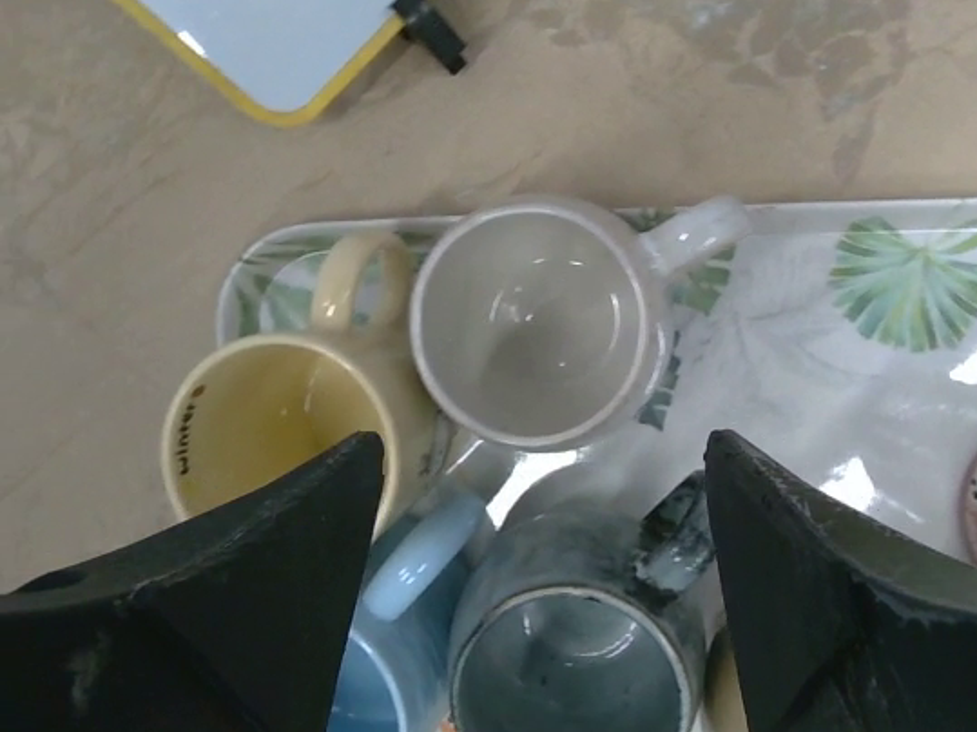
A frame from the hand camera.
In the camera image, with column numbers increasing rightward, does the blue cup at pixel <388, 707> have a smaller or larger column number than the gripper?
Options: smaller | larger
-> smaller
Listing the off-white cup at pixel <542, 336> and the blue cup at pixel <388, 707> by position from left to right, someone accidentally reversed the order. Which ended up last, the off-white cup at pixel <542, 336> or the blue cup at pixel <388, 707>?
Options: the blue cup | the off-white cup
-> the blue cup
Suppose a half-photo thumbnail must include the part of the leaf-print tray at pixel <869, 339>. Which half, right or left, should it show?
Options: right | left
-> right
